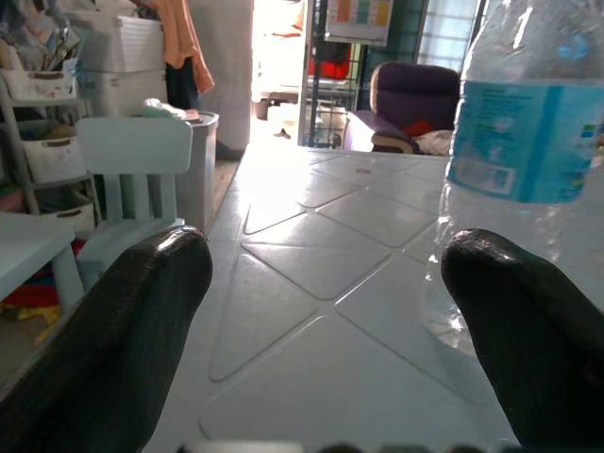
depth of point (540,143)
[cm] Roughly is fine. Roughly 19 cm.
farther from camera: point (470,116) or point (322,181)? It's point (322,181).
Which is the far one, point (527,231) or point (567,28)? Point (527,231) lies farther out.
How far back is point (424,219) relative to point (201,387), as seen by the camera? [cm] Roughly is fine. Point (424,219) is farther by 24 cm.
I'd like to know the distance between point (540,143) and point (424,219). [cm] Roughly is fine. Roughly 25 cm.
How far is point (527,231) to point (567,28)? [cm] Roughly is fine. About 10 cm, straight-line.
